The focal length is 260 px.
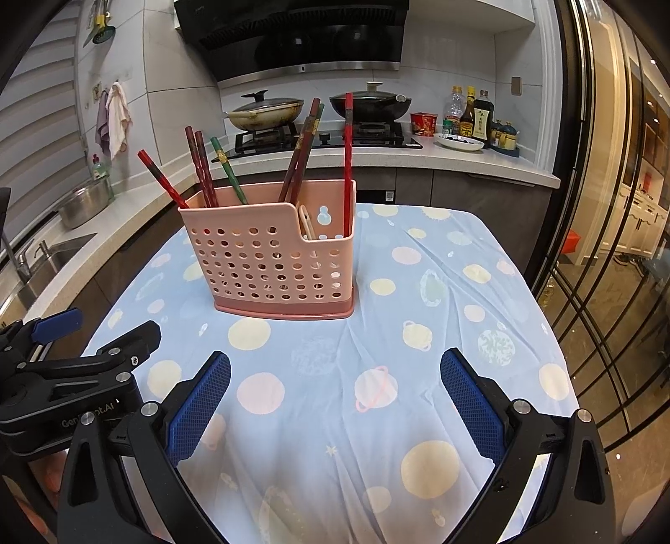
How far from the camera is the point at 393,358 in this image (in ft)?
0.834

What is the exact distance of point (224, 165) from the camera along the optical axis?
0.254 metres

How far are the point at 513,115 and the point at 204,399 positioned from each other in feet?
4.540

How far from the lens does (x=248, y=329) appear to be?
0.954ft

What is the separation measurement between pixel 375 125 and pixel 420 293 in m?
0.834

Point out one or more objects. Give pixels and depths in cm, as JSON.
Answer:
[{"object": "pale utensil", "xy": [308, 224], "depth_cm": 28.3}]

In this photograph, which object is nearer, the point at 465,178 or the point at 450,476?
the point at 450,476

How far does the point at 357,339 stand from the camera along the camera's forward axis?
276 millimetres

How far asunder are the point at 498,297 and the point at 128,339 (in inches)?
15.54

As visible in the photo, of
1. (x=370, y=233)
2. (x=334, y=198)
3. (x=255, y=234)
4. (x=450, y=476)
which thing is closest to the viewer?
(x=450, y=476)

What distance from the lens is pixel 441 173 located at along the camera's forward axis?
0.710 m

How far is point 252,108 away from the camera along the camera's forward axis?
77.9 centimetres

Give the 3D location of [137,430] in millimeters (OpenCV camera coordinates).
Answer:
(-62, 47, 53)

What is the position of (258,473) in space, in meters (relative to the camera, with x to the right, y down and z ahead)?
(-0.065, 0.161, 0.167)

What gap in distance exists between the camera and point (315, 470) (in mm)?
171

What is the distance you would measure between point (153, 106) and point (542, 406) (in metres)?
1.211

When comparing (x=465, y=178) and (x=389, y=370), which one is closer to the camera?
(x=389, y=370)

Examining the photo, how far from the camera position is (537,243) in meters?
0.827
